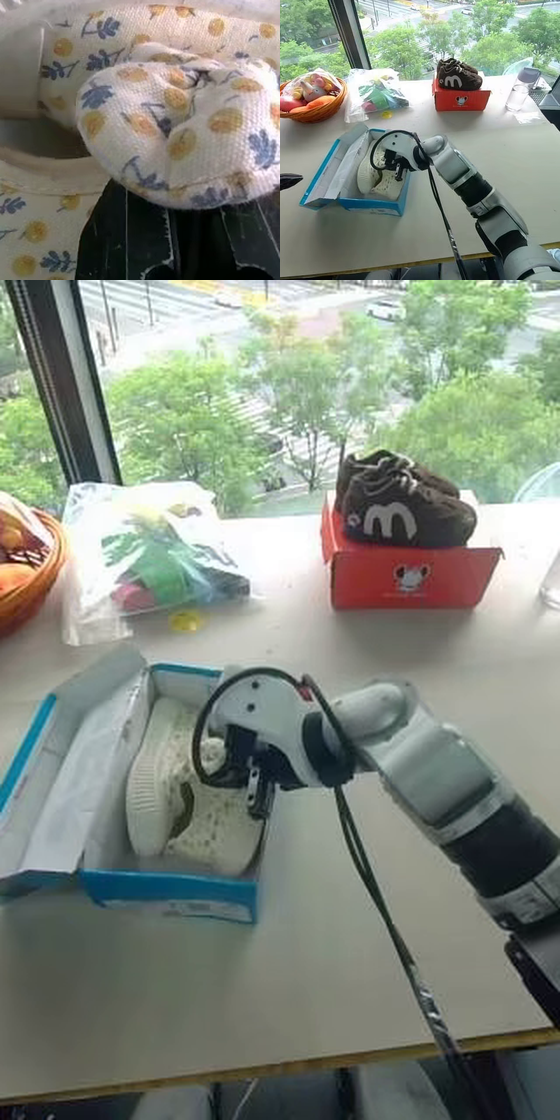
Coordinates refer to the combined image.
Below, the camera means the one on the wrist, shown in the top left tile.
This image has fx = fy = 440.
Depth of the spot at x=261, y=188 from the viewer? Round it.
3 inches
How do the shoes at x=181, y=99 and the spot at x=198, y=4 compare, which is closer to the camera?
The shoes at x=181, y=99
Estimate depth: the spot at x=214, y=30. Round it.
5 inches
Need depth of the spot at x=19, y=61 from the camera. Round it.
5 inches
How much further away from here is the spot at x=31, y=267 than the spot at x=120, y=137? Round it.
1 inch
Report the point-to-point distance between the shoes at x=181, y=99 and the spot at x=19, y=61. Round it.
2 inches
Can you tell how far the spot at x=155, y=164 is from the camera? Round it.
3 inches
